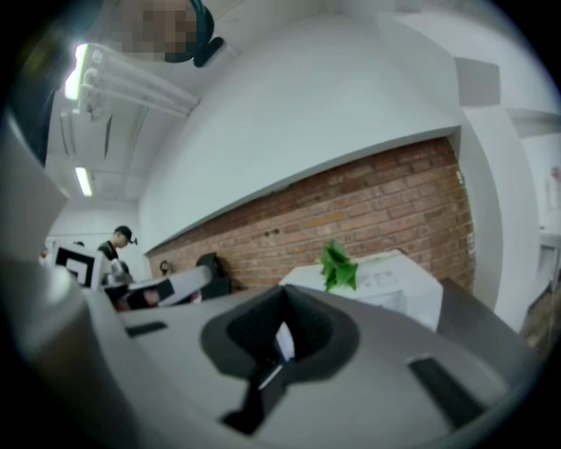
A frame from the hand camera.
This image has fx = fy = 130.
What depth would a depth sensor at the camera report for pixel (246, 210)? Tell me briefly.
Answer: About 865 mm.
between pixel (386, 142) and the point located at (394, 281) which is further from camera
Tell me briefly.
Answer: Pixel (386, 142) lies farther out.
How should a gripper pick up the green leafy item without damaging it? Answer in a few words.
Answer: Gently, with a light grip.
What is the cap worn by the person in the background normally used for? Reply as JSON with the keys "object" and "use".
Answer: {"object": "cap", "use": "covering the head and shading the eyes"}
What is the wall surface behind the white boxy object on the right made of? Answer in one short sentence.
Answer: It is made of reddish-brown bricks.
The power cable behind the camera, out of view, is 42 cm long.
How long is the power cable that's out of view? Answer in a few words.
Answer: 42 cm long.
